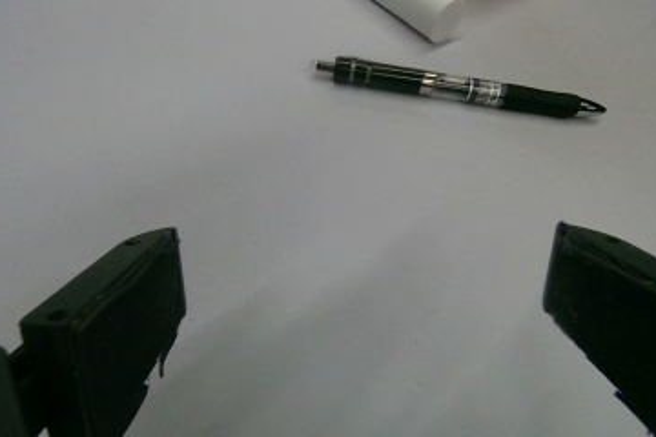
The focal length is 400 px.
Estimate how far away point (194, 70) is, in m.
0.190
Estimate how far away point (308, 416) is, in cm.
11.3
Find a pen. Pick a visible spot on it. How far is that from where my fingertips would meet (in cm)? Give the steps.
Where the fingertips would meet: at (356, 244), depth ~ 11.4 cm
Pen: at (460, 86), depth ~ 19.5 cm
Forward = object depth - fingertip depth = 19.5 - 11.4 = 8.1 cm
Right of the fingertips ~ 5.8 cm
Down from the fingertips ~ -7.3 cm
Distance = sqrt(forward**2 + right**2 + down**2) = sqrt(8.1**2 + 5.8**2 + (-7.3)**2) = 12.4 cm
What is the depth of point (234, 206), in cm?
15.0
